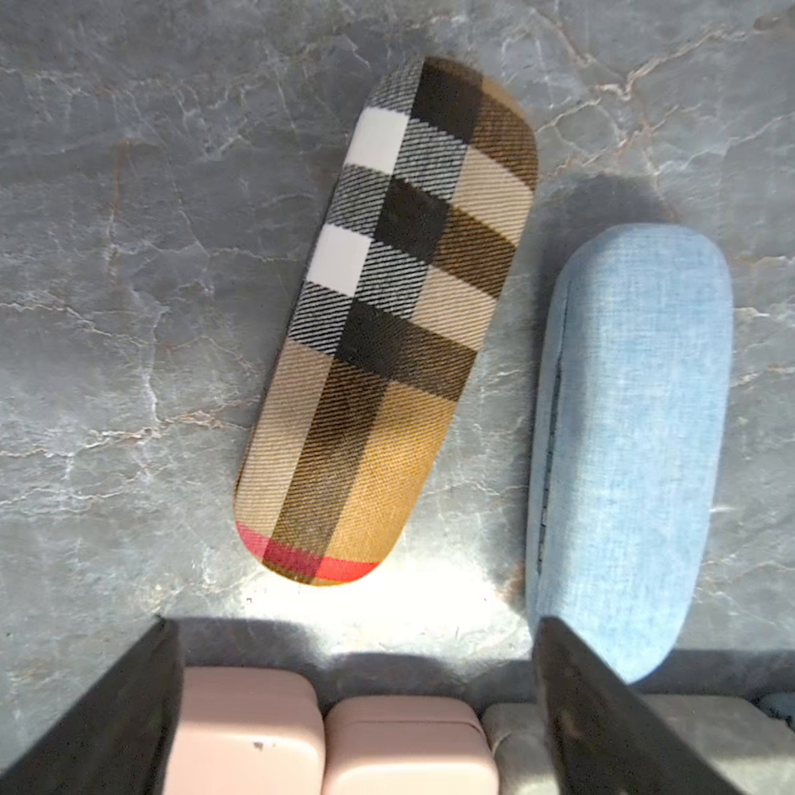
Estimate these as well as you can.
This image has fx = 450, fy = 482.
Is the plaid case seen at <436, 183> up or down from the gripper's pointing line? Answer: up
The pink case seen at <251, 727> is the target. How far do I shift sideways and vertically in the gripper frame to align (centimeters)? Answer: 3 cm left; 8 cm down
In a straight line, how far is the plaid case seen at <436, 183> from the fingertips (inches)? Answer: 4 in
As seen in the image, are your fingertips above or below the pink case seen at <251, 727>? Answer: above
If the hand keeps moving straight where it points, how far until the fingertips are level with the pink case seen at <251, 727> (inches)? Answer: 1 in
